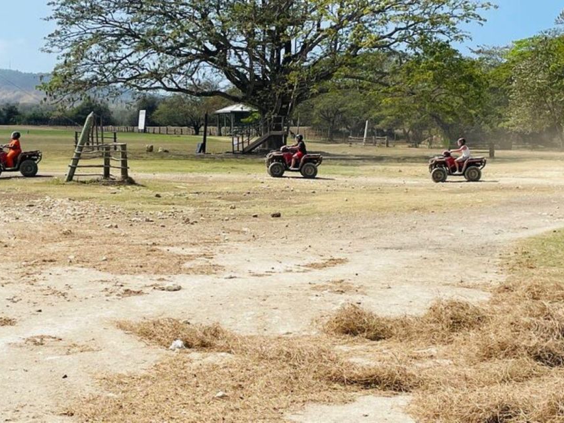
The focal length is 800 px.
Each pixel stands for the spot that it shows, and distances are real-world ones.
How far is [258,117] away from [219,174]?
27291 mm

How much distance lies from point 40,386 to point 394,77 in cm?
3883

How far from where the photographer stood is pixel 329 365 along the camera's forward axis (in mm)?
5630

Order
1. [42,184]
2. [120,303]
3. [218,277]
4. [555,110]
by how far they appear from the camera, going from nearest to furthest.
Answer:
1. [120,303]
2. [218,277]
3. [42,184]
4. [555,110]

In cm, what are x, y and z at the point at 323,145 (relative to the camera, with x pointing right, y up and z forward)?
(362, 577, 6978)

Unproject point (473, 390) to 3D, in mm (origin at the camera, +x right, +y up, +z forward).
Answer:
(1193, -1117, 5005)

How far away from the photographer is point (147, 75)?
40.8 m

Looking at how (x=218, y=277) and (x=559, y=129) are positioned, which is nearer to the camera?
(x=218, y=277)

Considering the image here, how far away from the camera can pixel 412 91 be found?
42.1 meters

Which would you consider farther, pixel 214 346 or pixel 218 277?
pixel 218 277

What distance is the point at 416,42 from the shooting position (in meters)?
41.4

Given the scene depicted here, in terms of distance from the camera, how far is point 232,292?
830 centimetres

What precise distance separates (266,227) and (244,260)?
351 cm

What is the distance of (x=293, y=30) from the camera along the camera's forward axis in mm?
41527

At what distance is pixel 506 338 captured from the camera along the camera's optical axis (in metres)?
5.89

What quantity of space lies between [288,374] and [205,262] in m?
4.77

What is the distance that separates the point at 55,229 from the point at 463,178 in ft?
54.8

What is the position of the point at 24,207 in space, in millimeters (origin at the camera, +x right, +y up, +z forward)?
(-5165, 86, 16143)

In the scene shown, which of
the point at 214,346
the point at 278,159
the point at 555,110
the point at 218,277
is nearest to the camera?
the point at 214,346

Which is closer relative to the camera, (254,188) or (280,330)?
(280,330)

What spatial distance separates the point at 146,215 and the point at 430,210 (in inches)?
224

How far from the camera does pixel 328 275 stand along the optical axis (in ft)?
30.7

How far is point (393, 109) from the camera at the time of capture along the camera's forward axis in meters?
53.3
